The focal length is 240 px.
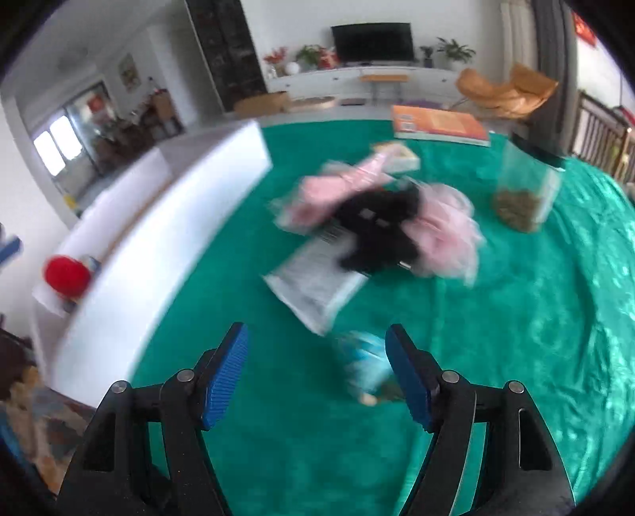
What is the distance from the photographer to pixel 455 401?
0.059m

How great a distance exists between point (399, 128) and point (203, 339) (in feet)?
1.597

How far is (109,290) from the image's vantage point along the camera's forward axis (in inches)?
7.73

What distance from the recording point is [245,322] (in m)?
0.240

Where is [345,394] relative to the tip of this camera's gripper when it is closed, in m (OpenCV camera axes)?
(0.024, 0.068, 0.049)

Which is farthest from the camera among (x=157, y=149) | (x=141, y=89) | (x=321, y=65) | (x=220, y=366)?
(x=141, y=89)

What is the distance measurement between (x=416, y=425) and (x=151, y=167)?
0.678 meters

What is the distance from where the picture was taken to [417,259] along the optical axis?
0.656 ft

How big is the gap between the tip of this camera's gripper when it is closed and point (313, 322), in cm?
9.0

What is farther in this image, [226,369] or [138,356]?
[138,356]

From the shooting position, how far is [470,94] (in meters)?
1.192

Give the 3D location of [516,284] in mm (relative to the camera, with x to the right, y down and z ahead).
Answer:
(215, 21, 196)

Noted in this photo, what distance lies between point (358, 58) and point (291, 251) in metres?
2.779

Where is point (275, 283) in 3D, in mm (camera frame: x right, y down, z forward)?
(-39, 18, 243)

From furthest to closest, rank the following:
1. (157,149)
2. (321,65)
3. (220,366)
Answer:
(321,65), (157,149), (220,366)

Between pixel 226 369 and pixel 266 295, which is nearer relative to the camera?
pixel 226 369

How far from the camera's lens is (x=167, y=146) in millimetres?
443

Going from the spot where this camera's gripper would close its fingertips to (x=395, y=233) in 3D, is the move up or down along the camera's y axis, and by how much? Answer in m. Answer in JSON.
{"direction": "up", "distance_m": 0.063}

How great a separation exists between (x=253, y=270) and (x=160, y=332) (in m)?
0.142

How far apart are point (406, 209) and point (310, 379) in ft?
0.546

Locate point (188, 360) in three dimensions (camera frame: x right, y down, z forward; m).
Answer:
(-0.132, 0.100, 0.222)

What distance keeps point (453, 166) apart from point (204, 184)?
393mm

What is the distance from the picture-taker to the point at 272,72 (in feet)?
7.416

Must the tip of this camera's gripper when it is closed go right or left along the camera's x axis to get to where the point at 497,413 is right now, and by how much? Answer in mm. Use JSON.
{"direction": "right", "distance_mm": 61}

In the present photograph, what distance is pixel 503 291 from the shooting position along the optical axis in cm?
19.6

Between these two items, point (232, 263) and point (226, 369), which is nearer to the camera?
point (226, 369)

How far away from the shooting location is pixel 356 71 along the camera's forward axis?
1937mm
